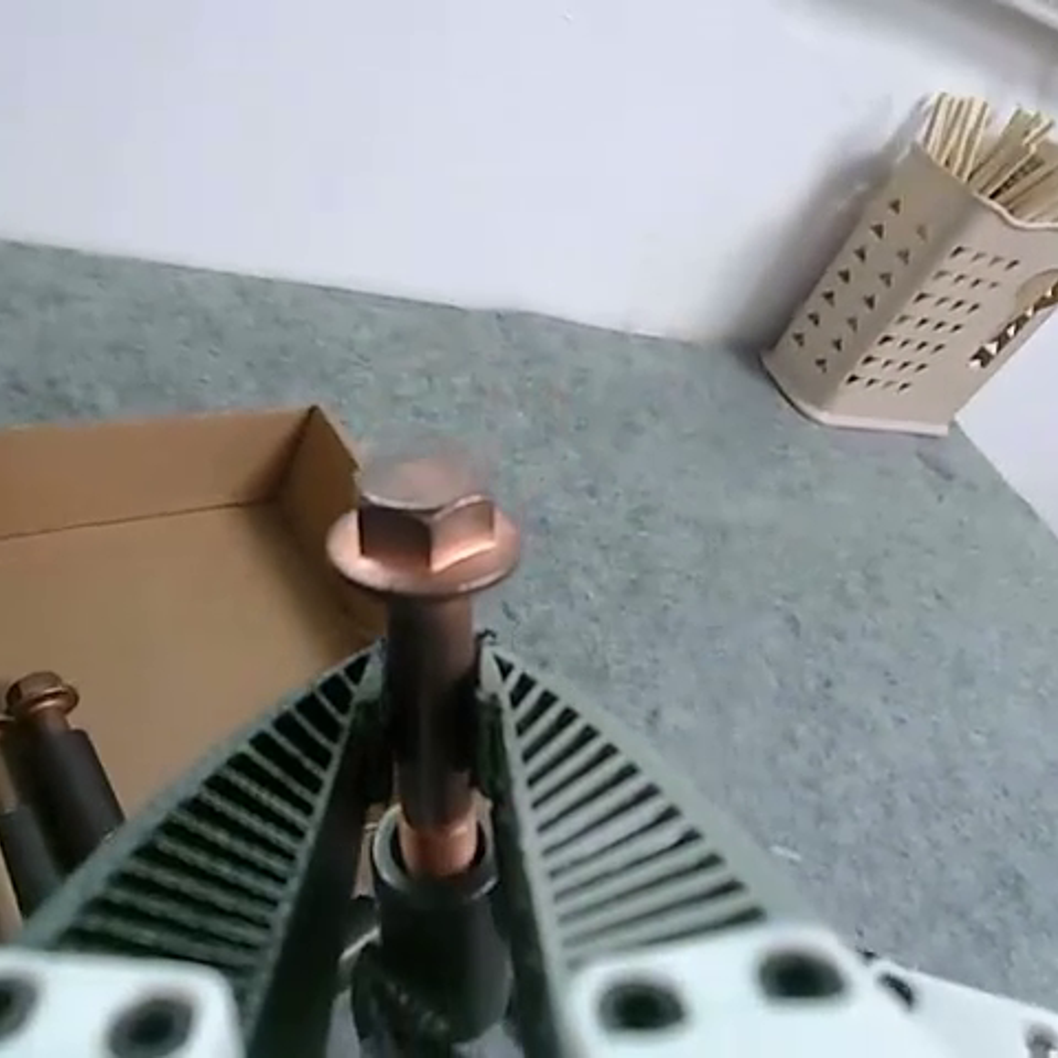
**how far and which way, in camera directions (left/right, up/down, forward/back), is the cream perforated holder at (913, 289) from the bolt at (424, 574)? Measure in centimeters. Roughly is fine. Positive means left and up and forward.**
[-27, 14, 47]

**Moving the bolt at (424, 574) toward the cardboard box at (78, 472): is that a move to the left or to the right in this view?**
left

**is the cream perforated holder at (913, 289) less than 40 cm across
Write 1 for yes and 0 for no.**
1

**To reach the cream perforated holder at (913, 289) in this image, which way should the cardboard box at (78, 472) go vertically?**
up

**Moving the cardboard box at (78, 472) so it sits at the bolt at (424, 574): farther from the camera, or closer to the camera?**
closer

